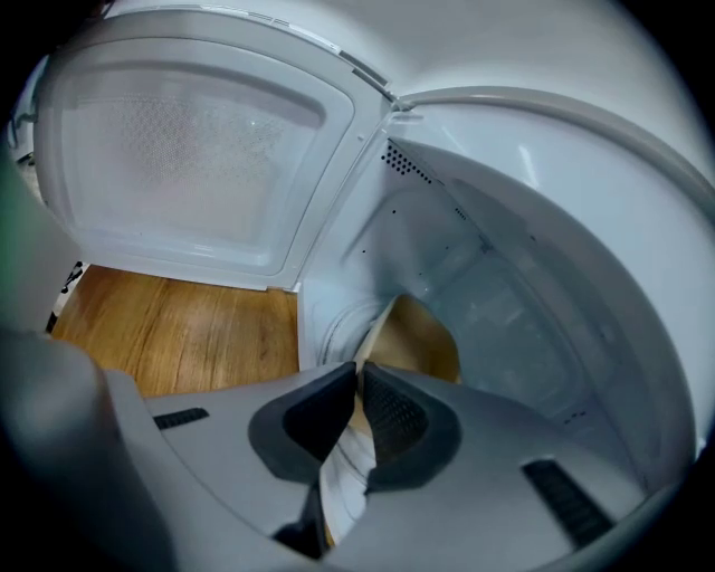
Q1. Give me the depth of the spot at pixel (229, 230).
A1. 16 cm

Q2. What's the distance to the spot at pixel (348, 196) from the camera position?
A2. 16 cm

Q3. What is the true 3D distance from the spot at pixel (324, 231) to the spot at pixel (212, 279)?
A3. 16 cm

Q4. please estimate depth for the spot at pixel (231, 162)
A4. 11 cm

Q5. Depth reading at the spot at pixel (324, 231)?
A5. 19 cm

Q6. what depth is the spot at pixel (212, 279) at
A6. 18 cm

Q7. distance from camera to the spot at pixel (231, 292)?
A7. 19 cm

